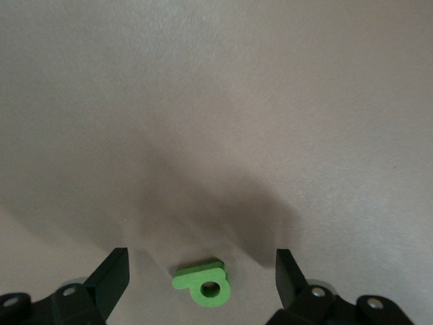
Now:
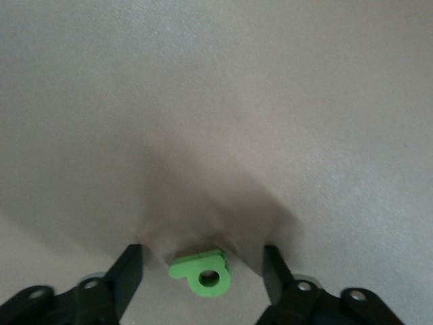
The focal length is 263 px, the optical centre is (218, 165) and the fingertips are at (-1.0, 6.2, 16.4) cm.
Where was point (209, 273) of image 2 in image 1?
[210, 284]
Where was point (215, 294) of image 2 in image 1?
[216, 304]
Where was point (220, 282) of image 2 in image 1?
[221, 292]
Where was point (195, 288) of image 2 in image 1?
[197, 298]
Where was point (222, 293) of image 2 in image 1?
[223, 303]
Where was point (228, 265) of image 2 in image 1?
[228, 277]
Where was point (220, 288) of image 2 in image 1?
[220, 299]
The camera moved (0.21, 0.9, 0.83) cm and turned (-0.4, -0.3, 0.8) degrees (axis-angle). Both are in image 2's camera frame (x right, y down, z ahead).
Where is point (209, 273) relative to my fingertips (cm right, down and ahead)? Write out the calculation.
In image 1: (210, 284)
Lens distortion: small
Corrected for the turn = (210, 284) rotated by (0.4, 0.3, -0.8) degrees = (213, 282)
Parallax in y = 282 - 273 = 9 px, too small to triangulate
Estimated depth ~ 15.1 cm
Right of the camera = (x - centre x) * depth / focal length = (209 - 218) * 15.1 / 263 = -0.5 cm
Down from the camera = (y - centre y) * depth / focal length = (273 - 165) * 15.1 / 263 = 6.2 cm
From the fingertips = (right, down, depth) - fingertips = (-0.5, 6.2, 15.1) - (-1.0, 6.2, 16.4) = (0.5, 0.0, -1.3) cm
If I closed now, would that point be between the fingertips? yes
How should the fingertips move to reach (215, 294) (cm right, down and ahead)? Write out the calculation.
In image 1: (216, 304)
Lens distortion: small
Corrected for the turn = (216, 304) rotated by (0.4, 0.3, -0.8) degrees = (219, 302)
Parallax in y = 302 - 294 = 8 px, too small to triangulate
Estimated depth ~ 14.7 cm
Right of the camera = (x - centre x) * depth / focal length = (215 - 218) * 14.7 / 263 = -0.2 cm
Down from the camera = (y - centre y) * depth / focal length = (294 - 165) * 14.7 / 263 = 7.2 cm
From the fingertips = (right, down, depth) - fingertips = (-0.2, 7.2, 14.7) - (-1.0, 6.2, 16.4) = (0.8, 1.0, -1.7) cm
If I closed now, would that point be between the fingertips? yes
